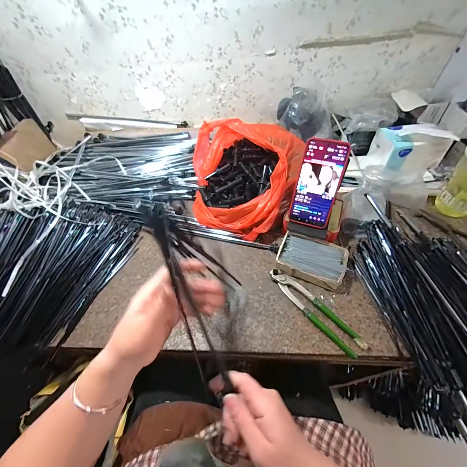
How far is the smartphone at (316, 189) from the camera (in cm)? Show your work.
Edges: (330, 139), (308, 226)
Real span parallel to the image plane ≈ 17.4 cm
Apparent span = √((330 - 308)² + (226 - 139)²) = 90 px
Focal length ≈ 230 px
Distance = focal length × real span / apparent span = 230 × 17.4 / 90 = 44.5 cm
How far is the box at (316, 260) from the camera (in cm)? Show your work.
Edges: (279, 247), (345, 272)
Real span parallel to the image plane ≈ 14.6 cm
Apparent span = √((345 - 279)² + (272 - 247)²) = 71 px
Distance = focal length × real span / apparent span = 230 × 14.6 / 71 = 47.3 cm
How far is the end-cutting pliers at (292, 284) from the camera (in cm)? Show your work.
Edges: (275, 268), (362, 349)
Real span parallel to the image plane ≈ 22.1 cm
Apparent span = √((362 - 275)² + (349 - 268)²) = 119 px
Distance = focal length × real span / apparent span = 230 × 22.1 / 119 = 42.7 cm
